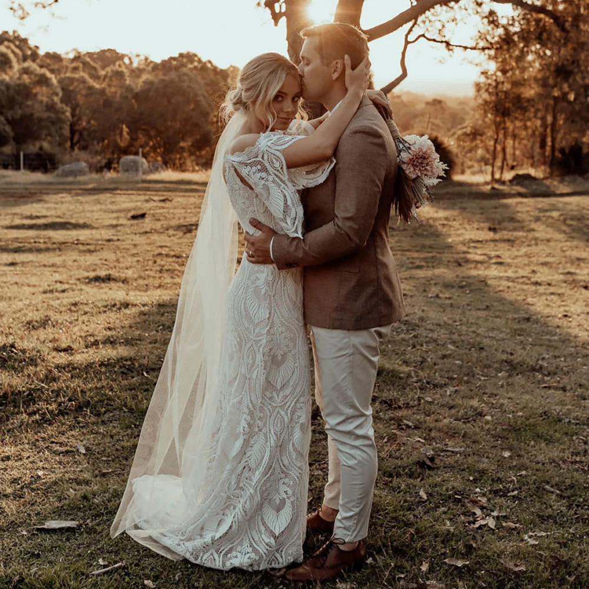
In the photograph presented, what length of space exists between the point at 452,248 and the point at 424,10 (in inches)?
220

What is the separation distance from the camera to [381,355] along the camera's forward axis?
6828 millimetres

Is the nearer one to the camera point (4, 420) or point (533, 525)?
point (533, 525)

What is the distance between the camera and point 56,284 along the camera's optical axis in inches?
378

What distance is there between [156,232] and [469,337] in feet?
30.7

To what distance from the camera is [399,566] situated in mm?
3504

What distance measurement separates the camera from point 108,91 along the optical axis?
151ft

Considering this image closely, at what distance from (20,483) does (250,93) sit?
2815mm

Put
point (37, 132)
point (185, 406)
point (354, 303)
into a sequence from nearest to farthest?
point (354, 303), point (185, 406), point (37, 132)

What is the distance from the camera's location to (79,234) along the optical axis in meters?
14.8

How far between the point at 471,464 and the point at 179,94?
42.3 meters

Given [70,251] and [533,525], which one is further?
[70,251]

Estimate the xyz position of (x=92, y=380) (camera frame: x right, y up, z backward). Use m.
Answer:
(-1.68, -0.72, -5.71)

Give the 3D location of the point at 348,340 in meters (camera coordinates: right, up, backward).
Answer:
(0.24, -0.20, -3.06)

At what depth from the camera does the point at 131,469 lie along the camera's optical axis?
3.75 metres

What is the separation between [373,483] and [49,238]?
12.4 m

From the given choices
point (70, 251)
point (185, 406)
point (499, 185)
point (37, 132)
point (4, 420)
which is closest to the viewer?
point (185, 406)

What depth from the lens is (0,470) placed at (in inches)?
172

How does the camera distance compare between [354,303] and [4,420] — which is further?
[4,420]

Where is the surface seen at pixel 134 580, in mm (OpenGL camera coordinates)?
(-771, -1378, -3316)

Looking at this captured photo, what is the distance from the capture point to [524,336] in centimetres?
813

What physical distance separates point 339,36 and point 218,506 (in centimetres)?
224

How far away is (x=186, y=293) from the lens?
3621 mm
